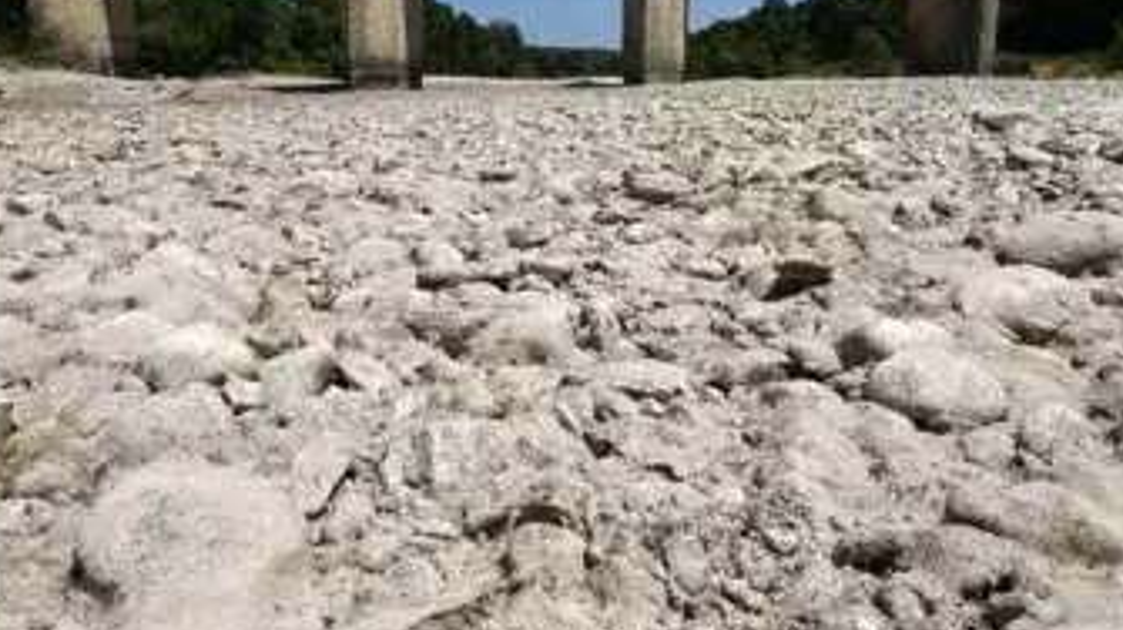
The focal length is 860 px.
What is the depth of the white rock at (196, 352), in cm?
184.9
